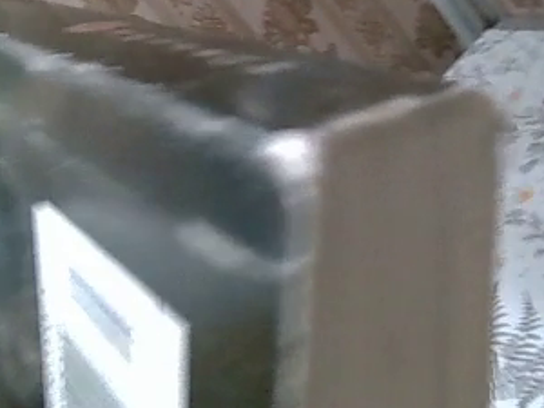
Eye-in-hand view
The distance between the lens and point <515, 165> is 599mm.
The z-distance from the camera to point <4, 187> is 86mm.
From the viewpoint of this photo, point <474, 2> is 818mm away.
